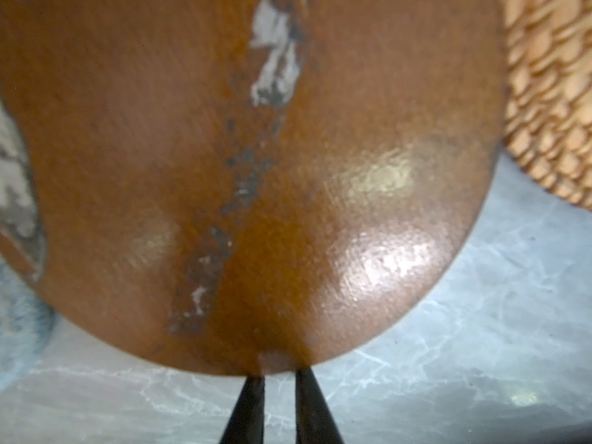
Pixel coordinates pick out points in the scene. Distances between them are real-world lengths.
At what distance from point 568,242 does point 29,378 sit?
179 millimetres

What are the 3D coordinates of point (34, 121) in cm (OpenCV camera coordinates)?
(-4.7, -1.7, 4.6)

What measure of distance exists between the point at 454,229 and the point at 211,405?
10.2cm

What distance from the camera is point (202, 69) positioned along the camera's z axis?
0.150ft

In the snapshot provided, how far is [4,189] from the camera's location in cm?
5.0

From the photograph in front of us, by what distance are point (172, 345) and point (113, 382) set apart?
4.3 cm

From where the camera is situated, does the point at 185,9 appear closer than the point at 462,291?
Yes

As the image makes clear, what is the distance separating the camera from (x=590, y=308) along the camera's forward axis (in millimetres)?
98

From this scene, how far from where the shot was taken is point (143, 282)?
6.2 cm

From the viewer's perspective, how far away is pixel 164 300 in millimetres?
65

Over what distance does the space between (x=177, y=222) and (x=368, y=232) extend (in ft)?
0.140

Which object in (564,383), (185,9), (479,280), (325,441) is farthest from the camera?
(564,383)

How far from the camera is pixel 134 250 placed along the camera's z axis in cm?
5.9

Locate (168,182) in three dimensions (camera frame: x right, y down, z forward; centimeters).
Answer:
(-2.6, -0.7, 5.3)

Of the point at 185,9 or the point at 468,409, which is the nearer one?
the point at 185,9

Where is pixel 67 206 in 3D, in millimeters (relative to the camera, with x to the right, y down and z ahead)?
(-47, -3, 53)

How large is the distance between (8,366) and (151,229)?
70 mm

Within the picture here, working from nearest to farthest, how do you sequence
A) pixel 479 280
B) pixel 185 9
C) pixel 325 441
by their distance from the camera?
pixel 185 9 < pixel 325 441 < pixel 479 280

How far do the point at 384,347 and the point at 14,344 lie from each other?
0.115m

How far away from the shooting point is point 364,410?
0.368 feet

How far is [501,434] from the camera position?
5.07 inches

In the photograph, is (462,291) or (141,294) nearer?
(141,294)

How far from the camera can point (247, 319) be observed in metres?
0.071
